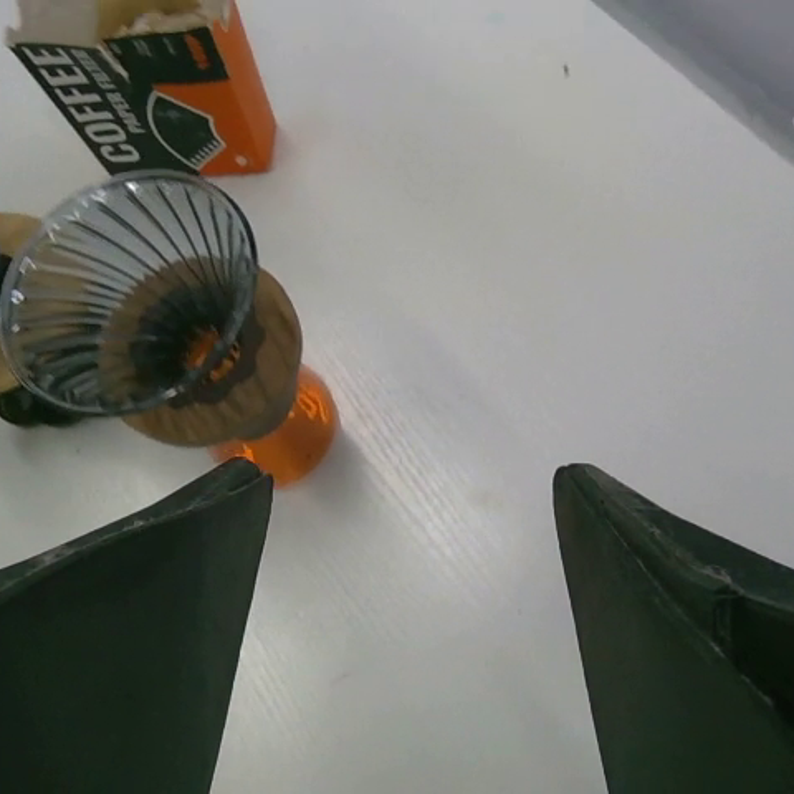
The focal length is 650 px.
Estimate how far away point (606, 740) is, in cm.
11.1
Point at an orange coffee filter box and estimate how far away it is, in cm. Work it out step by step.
Pixel: (154, 81)
Opposite edges: (42, 87), (262, 87)
Size in the image = 262 − 42 = 220 px
Actual size ≈ 14.7 cm
Depth = focal length × actual size ÷ size in the image = 650 × 14.7 ÷ 220 = 43.4 cm
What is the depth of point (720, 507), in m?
0.411
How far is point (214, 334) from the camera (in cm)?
32.7
